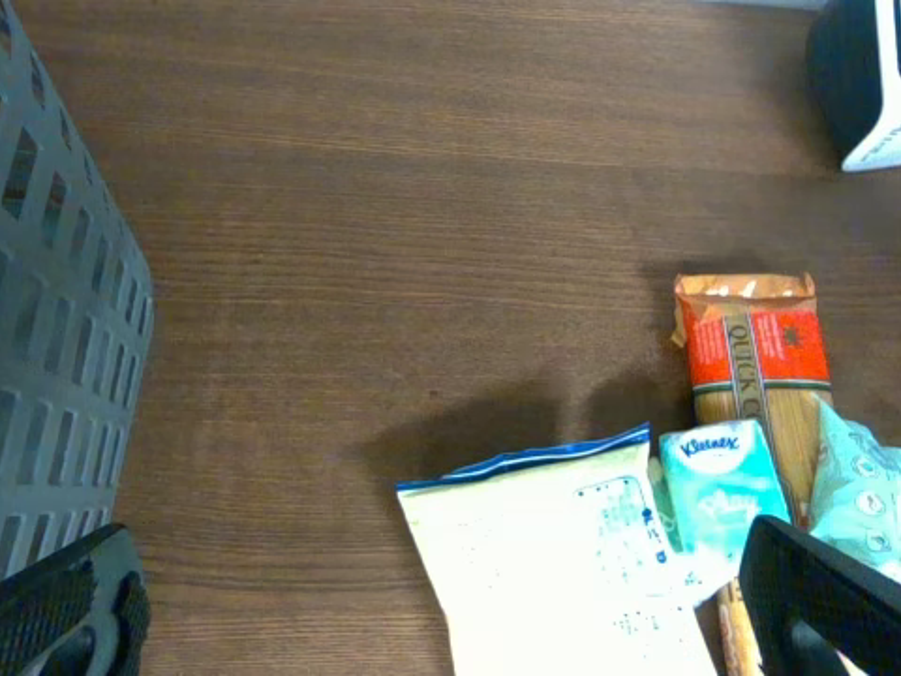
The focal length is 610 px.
Given the gripper's current pointing direction, how far ahead of the fingertips is the white-and-blue crinkled snack bag near (x=866, y=500) (cm)? Number only. 17
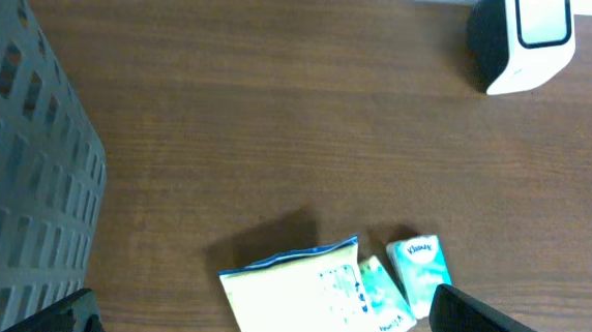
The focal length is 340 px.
Given the gripper's current pointing direction, how far ahead of the fingertips is the grey slotted basket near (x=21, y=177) (cm)? Number only. 10
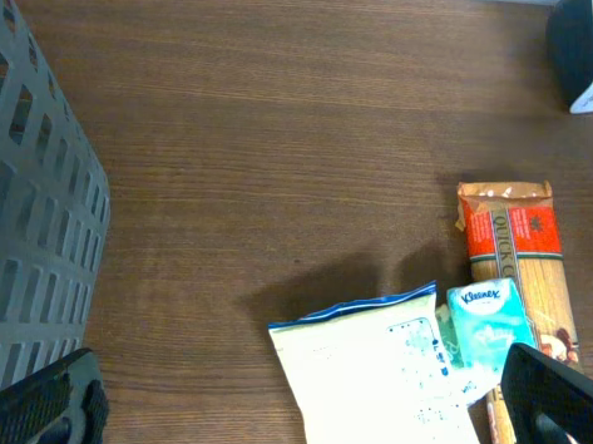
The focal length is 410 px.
Given the gripper's current pointing direction, how far ahead of the fingertips is the grey slotted basket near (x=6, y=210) (cm)? Number only. 10
